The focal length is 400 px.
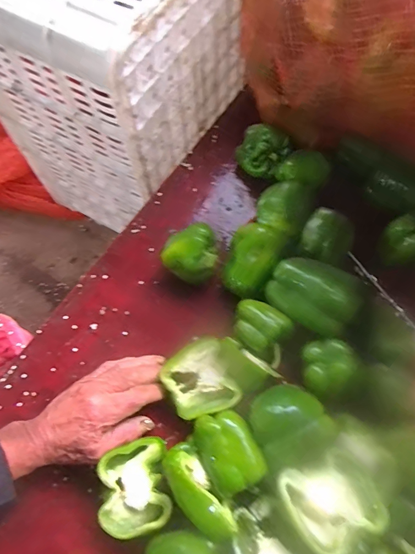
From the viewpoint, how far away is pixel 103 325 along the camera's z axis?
0.532m

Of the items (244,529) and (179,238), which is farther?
(179,238)

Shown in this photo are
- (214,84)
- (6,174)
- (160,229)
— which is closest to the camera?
(160,229)

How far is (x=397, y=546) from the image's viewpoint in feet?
1.195

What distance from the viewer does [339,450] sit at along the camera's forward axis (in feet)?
1.334

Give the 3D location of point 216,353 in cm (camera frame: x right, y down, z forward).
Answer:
(1.0, 8.9, 46.8)

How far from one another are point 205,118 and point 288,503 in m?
0.595

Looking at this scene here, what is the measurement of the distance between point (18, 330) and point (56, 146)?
0.315m

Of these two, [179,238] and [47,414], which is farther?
[179,238]

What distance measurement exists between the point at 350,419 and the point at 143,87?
1.519ft

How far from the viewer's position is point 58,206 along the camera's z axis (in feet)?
2.843

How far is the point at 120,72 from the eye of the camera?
0.457m

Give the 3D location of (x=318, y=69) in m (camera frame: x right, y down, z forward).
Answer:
(0.125, -0.233, 0.451)

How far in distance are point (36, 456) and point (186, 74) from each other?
0.528m

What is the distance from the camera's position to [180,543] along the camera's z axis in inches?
15.04

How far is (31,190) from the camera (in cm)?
86.4

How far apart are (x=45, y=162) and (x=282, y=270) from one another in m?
0.522

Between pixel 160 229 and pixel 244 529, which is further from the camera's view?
pixel 160 229

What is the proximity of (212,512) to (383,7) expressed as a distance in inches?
19.37

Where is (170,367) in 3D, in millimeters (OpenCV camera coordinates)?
(-43, 106, 470)

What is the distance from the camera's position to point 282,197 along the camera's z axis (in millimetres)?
536

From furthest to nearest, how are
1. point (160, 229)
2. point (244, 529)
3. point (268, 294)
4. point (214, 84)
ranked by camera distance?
point (214, 84) → point (160, 229) → point (268, 294) → point (244, 529)

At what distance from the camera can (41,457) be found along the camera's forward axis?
417mm
